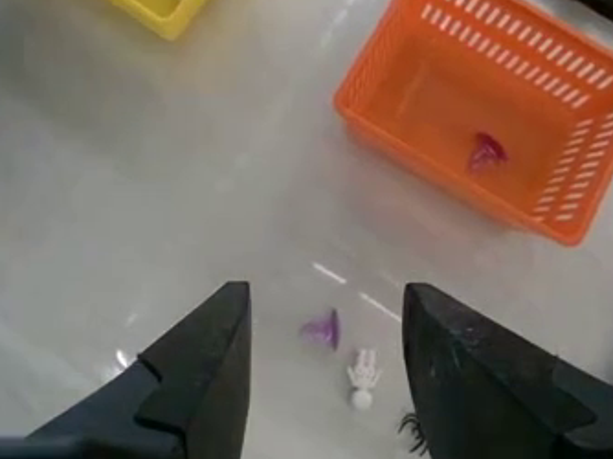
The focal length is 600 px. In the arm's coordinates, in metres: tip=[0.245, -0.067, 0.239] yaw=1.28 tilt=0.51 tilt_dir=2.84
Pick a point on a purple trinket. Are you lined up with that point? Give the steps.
Purple trinket: pixel (318, 329)
Spot straight below the gripper: (298, 309)
Offset right in the image ~ 0.012 m
Offset up in the image ~ -0.012 m
Image right, in the arm's axes = (cos(yaw), sin(yaw)) = (cos(1.28), sin(1.28)) = (0.287, 0.958)
Image up, in the arm's axes = (-sin(yaw), cos(yaw)) = (-0.958, 0.287)
Move = offset right * image right + offset up * image up = 0.012 * (0.287, 0.958) + (-0.012) * (-0.958, 0.287) = (0.015, 0.008) m
Goal = tip + move = (0.245, -0.067) + (0.015, 0.008) = (0.260, -0.059) m
Distance to move = sqrt(0.015**2 + 0.008**2) = 0.017 m
Lined up (within 0.02 m)? 0.017 < 0.02, so yes
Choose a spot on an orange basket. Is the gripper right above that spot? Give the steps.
Orange basket: pixel (498, 90)
Spot straight below the gripper: (298, 309)
Offset right in the image ~ 0.129 m
Offset up in the image ~ 0.139 m
Image right, in the arm's axes = (cos(yaw), sin(yaw)) = (cos(1.28), sin(1.28)) = (0.287, 0.958)
Image up, in the arm's axes = (-sin(yaw), cos(yaw)) = (-0.958, 0.287)
Move = offset right * image right + offset up * image up = 0.129 * (0.287, 0.958) + 0.139 * (-0.958, 0.287) = (-0.096, 0.163) m
Goal = tip + move = (0.245, -0.067) + (-0.096, 0.163) = (0.149, 0.096) m
Distance to move = sqrt((-0.096)**2 + 0.163**2) = 0.189 m
Lined up (within 0.02 m)? 0.189 >= 0.02, so no
